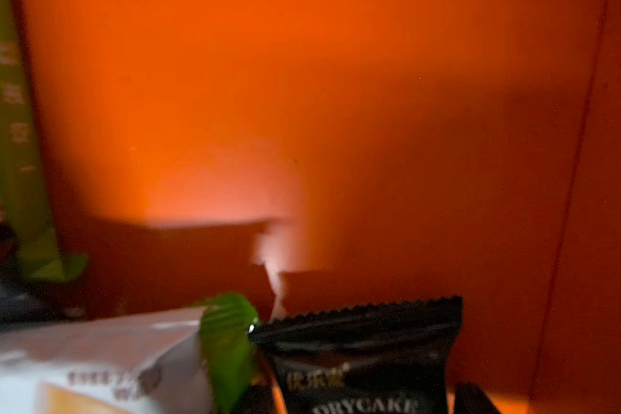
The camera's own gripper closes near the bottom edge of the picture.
How far off are the gripper fingertips from the black cookie packet at (367,410) (m)?

About 0.008 metres.

Distance from the end of the fingers to the white packet at (80,410), please. (in m)

About 0.066 metres.

